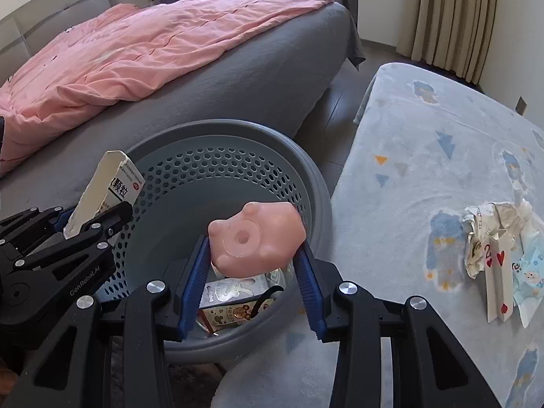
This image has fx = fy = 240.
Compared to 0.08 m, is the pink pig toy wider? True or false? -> False.
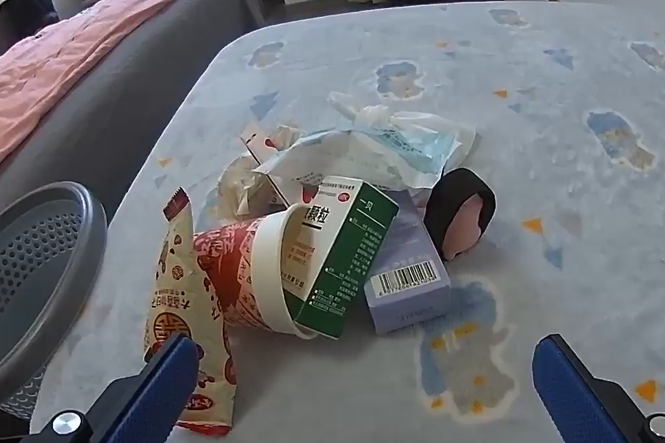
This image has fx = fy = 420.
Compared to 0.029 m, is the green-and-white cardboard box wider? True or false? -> True.
